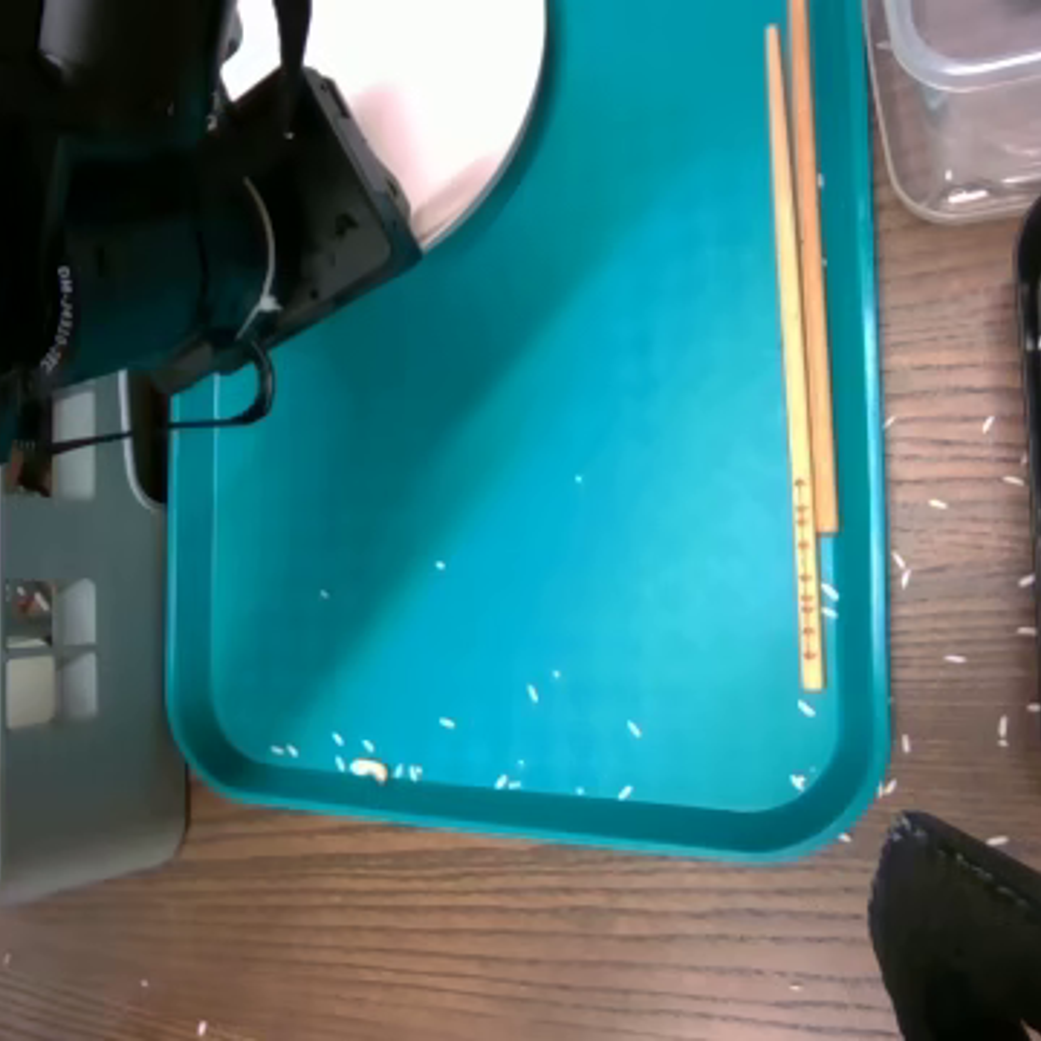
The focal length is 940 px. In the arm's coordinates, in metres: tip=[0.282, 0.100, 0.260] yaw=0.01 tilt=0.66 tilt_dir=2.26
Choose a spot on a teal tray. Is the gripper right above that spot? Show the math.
Teal tray: pixel (481, 545)
Going straight down, the gripper lands at: (749, 663)
Offset right in the image ≈ -0.104 m
Offset up in the image ≈ 0.044 m
Image right, in the arm's axes = (cos(yaw), sin(yaw)) = (cos(0.01), sin(0.01)) = (1.000, 0.010)
Image up, in the arm's axes = (-sin(yaw), cos(yaw)) = (-0.010, 1.000)
Move = offset right × image right + offset up × image up = -0.104 × (1.000, 0.010) + 0.044 × (-0.010, 1.000) = (-0.104, 0.043) m
New position = tip + move = (0.282, 0.100) + (-0.104, 0.043) = (0.178, 0.143) m
Length of the move = √((-0.104)² + 0.043²) = 0.113 m
Lined up (within 0.02 m)? 0.113 ≥ 0.02, so no
